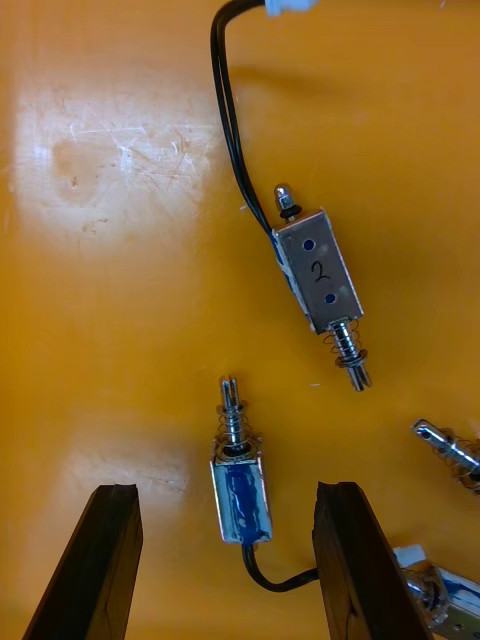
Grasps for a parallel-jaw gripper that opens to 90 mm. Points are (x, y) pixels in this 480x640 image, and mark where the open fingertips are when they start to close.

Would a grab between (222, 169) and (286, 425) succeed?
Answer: No

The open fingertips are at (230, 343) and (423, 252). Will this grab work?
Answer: Yes

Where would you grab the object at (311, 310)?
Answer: [[257, 313], [380, 253]]

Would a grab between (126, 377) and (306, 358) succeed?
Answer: No

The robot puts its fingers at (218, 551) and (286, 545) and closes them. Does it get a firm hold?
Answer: Yes

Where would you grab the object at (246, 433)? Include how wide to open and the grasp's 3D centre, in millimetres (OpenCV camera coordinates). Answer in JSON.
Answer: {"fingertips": [[187, 497], [303, 485]], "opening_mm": 39, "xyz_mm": [5, 60, 128]}

